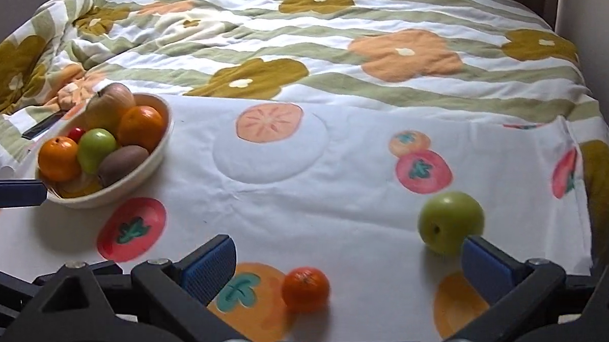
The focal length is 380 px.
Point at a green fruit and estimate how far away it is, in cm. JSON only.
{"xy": [97, 143], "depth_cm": 36.1}
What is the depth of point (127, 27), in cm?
113.7
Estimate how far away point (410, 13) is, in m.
1.091
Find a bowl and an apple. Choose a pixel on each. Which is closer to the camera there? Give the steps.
Bowl: at (105, 196), depth ≈ 33.1 cm
Apple: at (450, 217), depth ≈ 28.6 cm
Comparison: 28.6 < 33.1
Answer: apple
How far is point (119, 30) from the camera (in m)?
1.126
